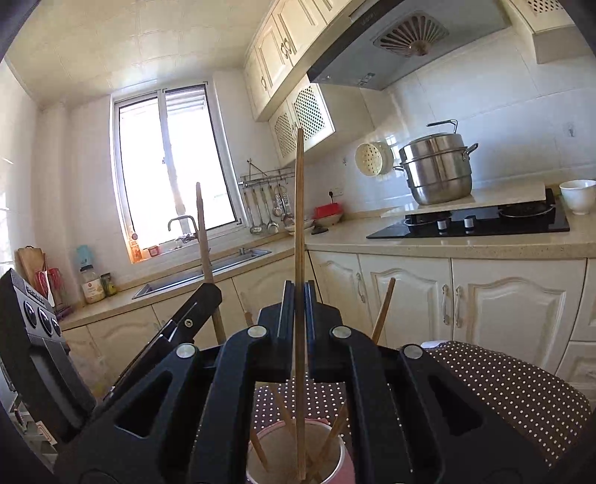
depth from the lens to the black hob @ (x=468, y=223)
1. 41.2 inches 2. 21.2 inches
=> 2. 21.2 inches
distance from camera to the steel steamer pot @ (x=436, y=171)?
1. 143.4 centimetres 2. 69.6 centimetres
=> 2. 69.6 centimetres
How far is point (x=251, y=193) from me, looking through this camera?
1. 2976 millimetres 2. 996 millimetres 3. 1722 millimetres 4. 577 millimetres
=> 3. 1722 millimetres
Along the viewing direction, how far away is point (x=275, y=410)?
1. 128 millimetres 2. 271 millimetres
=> 2. 271 millimetres
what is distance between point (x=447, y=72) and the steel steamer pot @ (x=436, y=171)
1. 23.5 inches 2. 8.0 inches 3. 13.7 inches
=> 1. 23.5 inches
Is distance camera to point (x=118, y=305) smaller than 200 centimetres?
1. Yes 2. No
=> 1. Yes
